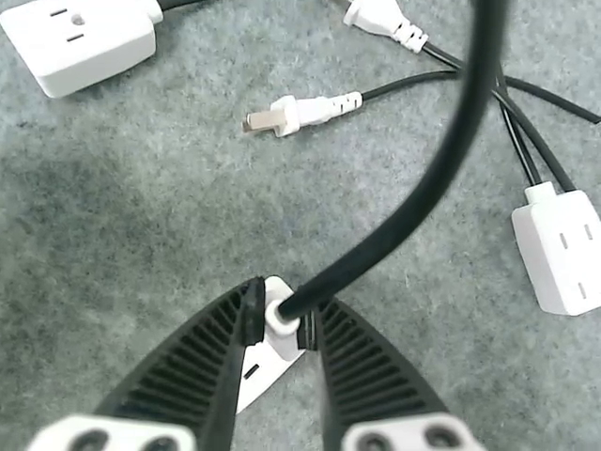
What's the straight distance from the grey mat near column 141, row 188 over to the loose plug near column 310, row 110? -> 0.077m
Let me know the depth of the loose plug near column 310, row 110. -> 0.177m
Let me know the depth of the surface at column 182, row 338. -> 0.100m
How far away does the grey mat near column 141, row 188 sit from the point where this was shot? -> 0.175m
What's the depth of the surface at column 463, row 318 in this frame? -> 0.188m
